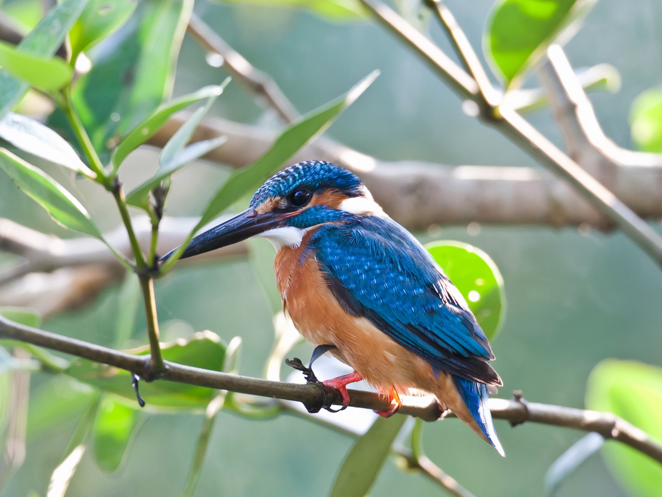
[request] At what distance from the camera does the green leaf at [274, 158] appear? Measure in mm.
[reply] 285 millimeters
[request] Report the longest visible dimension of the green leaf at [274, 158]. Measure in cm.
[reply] 9 centimeters
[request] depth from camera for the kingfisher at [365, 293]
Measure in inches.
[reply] 14 inches
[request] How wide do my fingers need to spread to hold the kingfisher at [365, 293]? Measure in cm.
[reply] 5 centimeters
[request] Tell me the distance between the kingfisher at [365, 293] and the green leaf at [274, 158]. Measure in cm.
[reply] 9 centimeters
